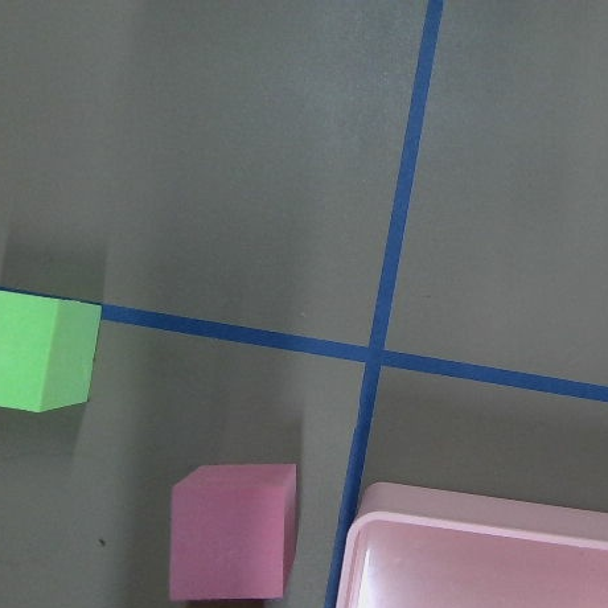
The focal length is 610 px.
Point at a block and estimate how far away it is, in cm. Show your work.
Position in the image: (28, 342)
Opposite edges: (18, 407), (34, 296)
Size in pixels = √((34 - 18)² + (407 - 296)²) = 112 px
Actual size ≈ 5.9 cm
Distance from the camera = focal length × actual size / size in pixels = 610 × 5.9 / 112 = 32.1 cm
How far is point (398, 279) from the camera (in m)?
0.395
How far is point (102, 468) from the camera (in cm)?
38.2
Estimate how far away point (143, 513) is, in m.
0.382
